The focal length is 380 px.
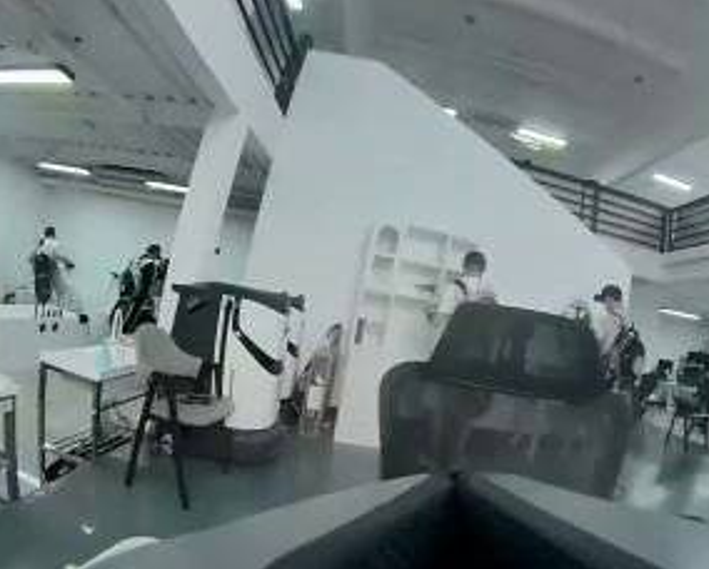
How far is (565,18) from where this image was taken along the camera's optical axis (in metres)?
4.412

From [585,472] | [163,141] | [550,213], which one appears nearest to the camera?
[585,472]

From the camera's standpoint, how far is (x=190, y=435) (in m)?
2.283

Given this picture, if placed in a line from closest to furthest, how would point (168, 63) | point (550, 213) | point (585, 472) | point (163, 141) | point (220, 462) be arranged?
point (585, 472), point (220, 462), point (168, 63), point (550, 213), point (163, 141)

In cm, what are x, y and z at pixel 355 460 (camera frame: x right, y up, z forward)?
(-2.7, -126.0, 260.6)

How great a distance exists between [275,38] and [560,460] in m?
4.302

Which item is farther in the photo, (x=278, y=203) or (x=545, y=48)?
(x=545, y=48)

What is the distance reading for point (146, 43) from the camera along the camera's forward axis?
8.326 ft

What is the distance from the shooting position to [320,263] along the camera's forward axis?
3608 mm

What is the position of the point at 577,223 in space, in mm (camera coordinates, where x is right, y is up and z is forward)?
(2344, 670, 3521)

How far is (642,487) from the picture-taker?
2.351 metres

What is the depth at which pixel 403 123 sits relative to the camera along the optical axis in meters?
3.702

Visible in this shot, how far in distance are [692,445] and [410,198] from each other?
15.743ft

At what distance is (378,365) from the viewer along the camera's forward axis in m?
3.137

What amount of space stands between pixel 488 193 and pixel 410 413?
3.319 meters

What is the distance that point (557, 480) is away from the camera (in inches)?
24.24

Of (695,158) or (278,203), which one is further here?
(695,158)

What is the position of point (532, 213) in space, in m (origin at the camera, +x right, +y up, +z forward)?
(1.798, 0.745, 3.529)

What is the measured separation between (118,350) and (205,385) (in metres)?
0.602

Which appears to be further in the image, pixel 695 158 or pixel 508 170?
pixel 695 158

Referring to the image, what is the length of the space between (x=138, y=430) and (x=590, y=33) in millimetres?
7052

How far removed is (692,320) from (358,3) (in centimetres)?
821.1

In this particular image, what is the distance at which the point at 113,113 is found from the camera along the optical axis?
148.23 inches
